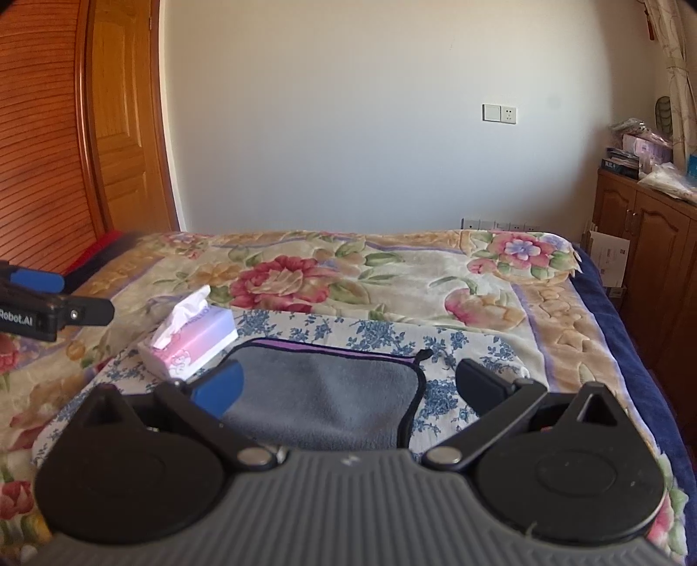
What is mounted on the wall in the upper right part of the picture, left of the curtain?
It is a white switch and power socket panel.
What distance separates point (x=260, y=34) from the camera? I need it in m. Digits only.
1.25
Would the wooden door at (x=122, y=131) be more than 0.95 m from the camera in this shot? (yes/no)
Yes.
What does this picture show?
A robot's dark arms reach in front of a bed with flowered covers, a grey cloth and a tissue box, with a pale wall and wooden furnishings behind.
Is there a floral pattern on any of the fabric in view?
Yes, there is.
